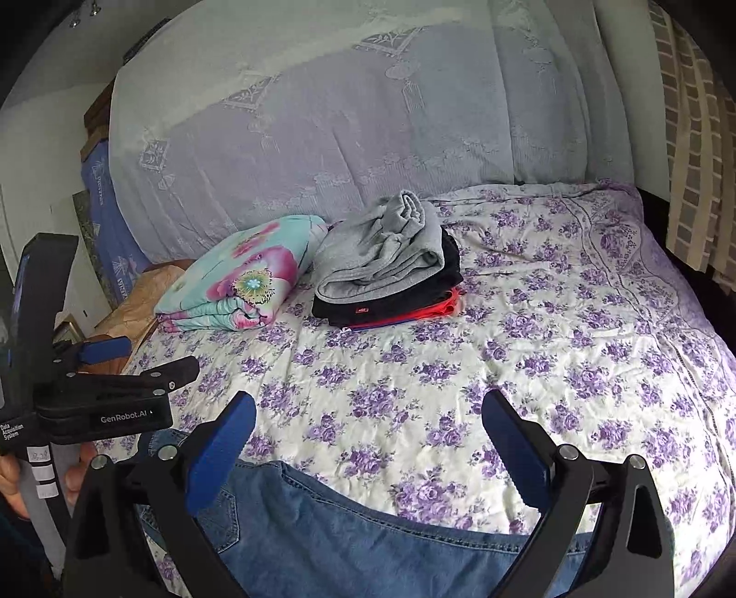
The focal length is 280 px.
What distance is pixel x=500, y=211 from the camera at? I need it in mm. About 634 millimetres
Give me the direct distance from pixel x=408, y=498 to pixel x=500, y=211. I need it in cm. About 66.0 centimetres
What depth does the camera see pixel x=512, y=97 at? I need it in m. About 0.511 metres
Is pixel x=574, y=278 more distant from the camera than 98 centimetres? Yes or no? No
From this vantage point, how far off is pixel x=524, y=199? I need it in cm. About 63.2 centimetres
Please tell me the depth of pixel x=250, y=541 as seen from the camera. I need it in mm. About 214 millimetres
